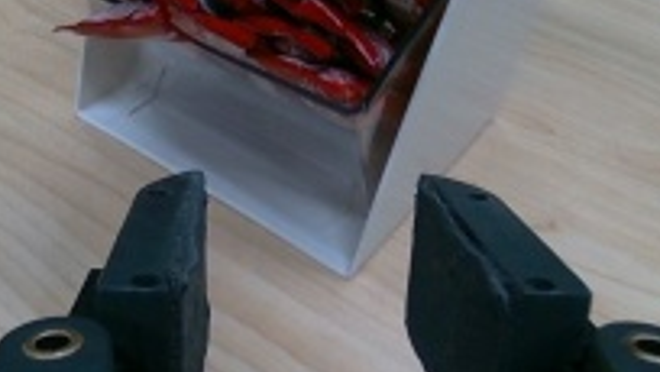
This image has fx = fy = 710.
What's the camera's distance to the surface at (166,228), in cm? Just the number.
8.6
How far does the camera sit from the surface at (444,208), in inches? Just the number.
3.8
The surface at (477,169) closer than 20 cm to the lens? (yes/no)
no
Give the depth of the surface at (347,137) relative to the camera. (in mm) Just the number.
299
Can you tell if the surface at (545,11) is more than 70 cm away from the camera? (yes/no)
no
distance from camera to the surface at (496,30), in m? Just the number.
0.251
